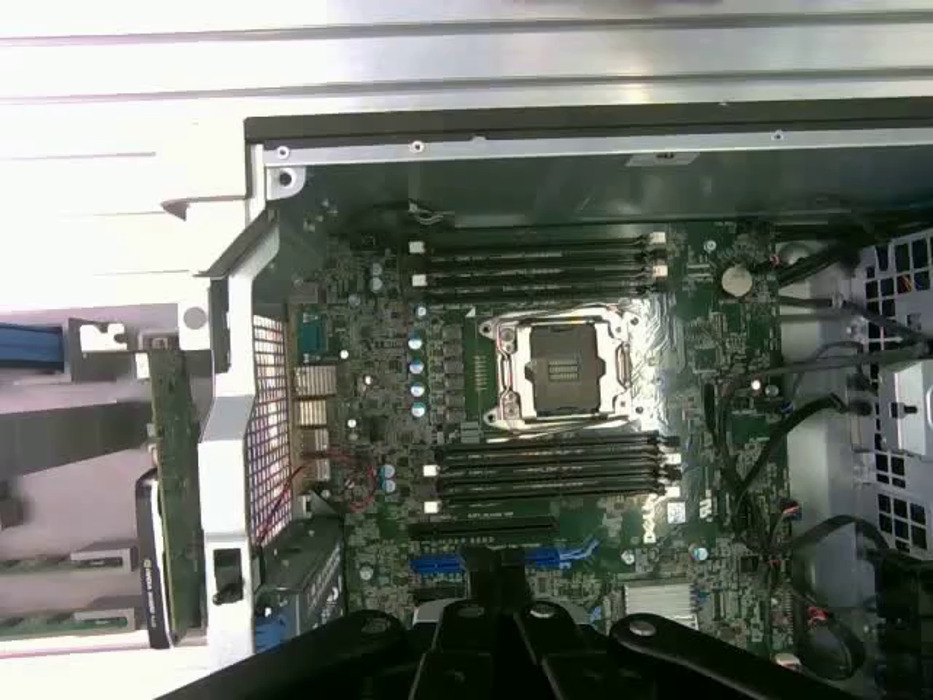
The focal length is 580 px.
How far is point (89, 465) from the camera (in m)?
0.364
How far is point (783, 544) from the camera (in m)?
0.359
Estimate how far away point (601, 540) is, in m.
0.361
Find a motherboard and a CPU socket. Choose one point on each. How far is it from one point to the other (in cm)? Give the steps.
Motherboard: at (503, 387), depth ≈ 35.8 cm
CPU socket: at (564, 365), depth ≈ 36.0 cm
Difference across the image ≈ 4.1 cm
Depth difference = 36.0 - 35.8 = 0.2 cm
Total distance = sqrt(difference across the image^2 + depth difference^2) = sqrt(4.1^2 + 0.2^2) = 4.1 cm
